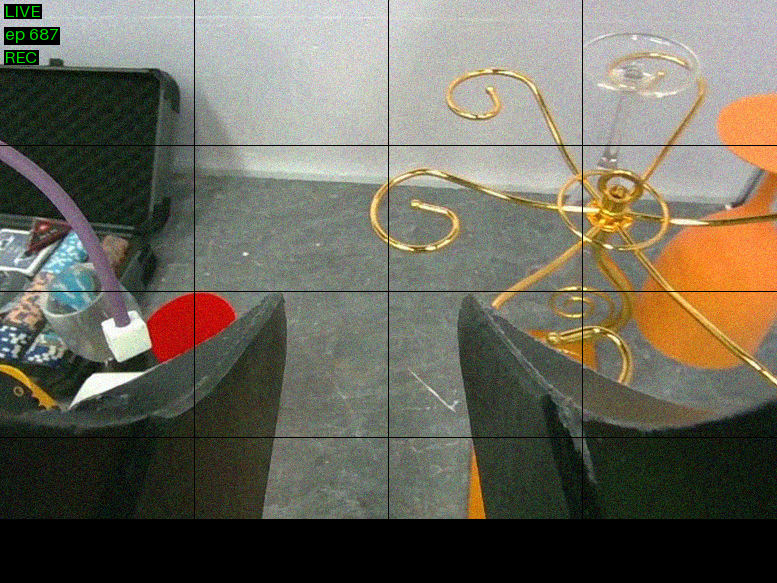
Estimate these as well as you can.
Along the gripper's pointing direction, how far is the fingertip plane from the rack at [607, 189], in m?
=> about 0.11 m
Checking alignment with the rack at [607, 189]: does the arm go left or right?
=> right
